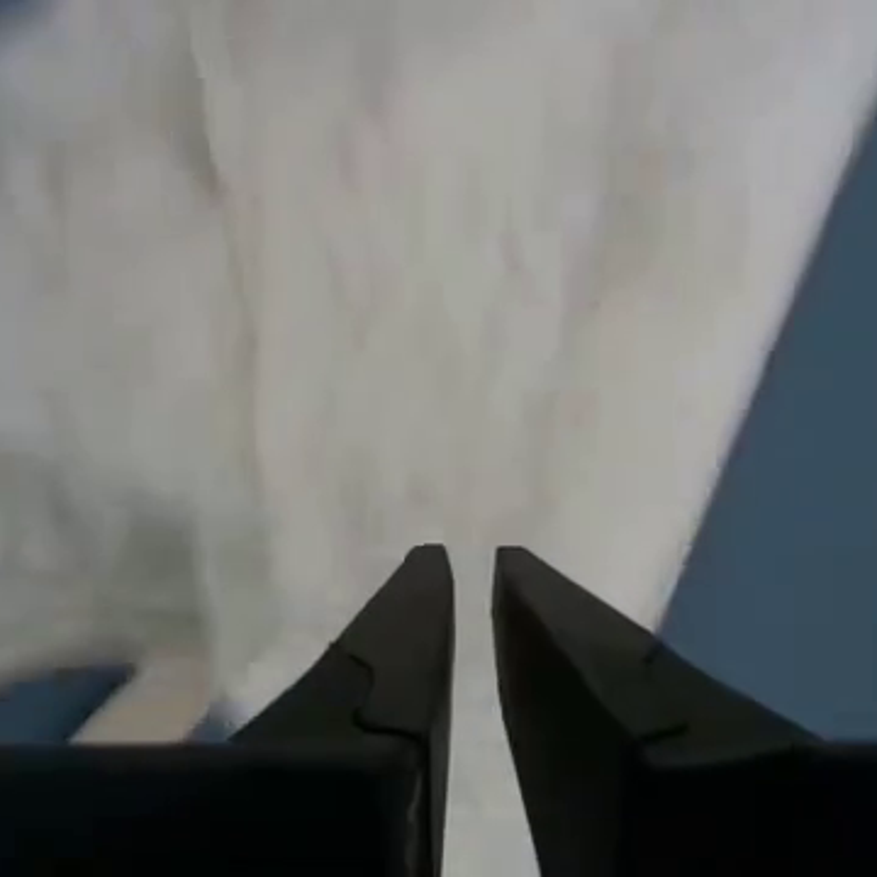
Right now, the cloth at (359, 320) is 126 mm from the gripper tips.
